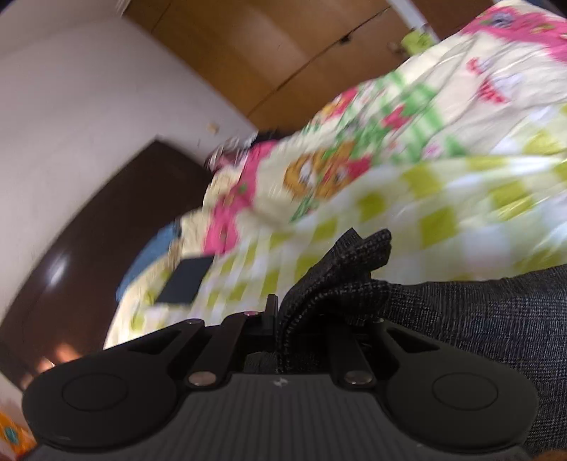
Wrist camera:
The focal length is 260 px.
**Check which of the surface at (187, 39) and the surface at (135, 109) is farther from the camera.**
The surface at (187, 39) is deeper.

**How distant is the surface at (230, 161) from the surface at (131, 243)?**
~0.82m

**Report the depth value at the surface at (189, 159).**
The camera is 1.50m from the surface at (189, 159).

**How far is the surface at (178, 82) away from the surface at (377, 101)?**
roughly 1.81m

